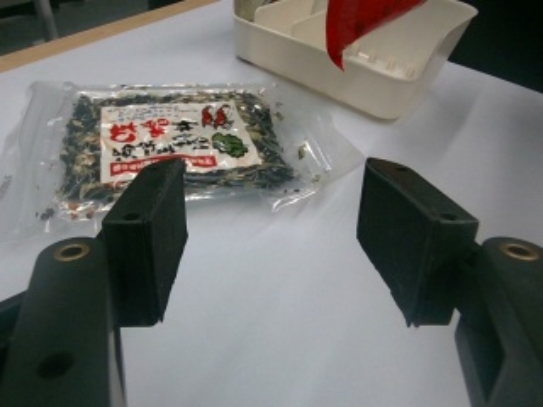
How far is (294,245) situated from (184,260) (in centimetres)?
7.6

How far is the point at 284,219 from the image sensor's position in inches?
10.70

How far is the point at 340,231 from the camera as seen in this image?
0.892 ft

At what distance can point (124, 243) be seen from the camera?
0.242 feet

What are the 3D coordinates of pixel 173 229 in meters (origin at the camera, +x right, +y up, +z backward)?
(-0.025, -0.007, -0.094)

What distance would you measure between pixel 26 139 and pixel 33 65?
0.503 feet

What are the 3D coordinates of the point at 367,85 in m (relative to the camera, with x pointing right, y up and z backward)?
(0.093, 0.115, -0.365)

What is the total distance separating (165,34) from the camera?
470mm

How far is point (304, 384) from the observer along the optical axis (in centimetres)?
19.2

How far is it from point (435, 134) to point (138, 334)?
0.337 metres

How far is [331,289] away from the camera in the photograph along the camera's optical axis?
0.236 meters

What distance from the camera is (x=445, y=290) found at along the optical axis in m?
0.083

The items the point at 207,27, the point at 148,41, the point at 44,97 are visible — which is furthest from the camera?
the point at 207,27

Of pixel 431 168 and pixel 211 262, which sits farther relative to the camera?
pixel 431 168

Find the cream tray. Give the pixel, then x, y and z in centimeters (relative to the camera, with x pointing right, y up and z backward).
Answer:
(367,72), at (9.1, 12.5, -35.6)

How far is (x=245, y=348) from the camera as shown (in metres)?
0.200

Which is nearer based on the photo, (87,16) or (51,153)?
(51,153)

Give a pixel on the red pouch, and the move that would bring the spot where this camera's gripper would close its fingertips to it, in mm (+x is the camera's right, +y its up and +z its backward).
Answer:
(357, 26), offset (59, 115, -142)

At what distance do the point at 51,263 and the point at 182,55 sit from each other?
0.417 meters
